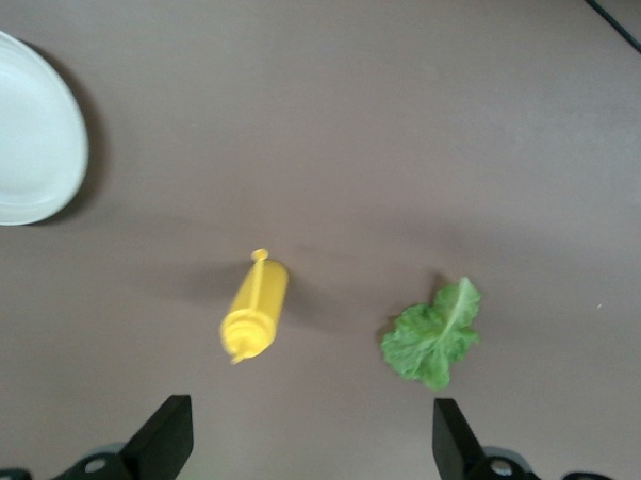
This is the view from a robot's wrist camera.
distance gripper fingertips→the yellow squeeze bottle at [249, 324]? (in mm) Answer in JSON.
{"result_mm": 218}
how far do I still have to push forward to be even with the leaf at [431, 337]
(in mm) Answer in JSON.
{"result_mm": 350}
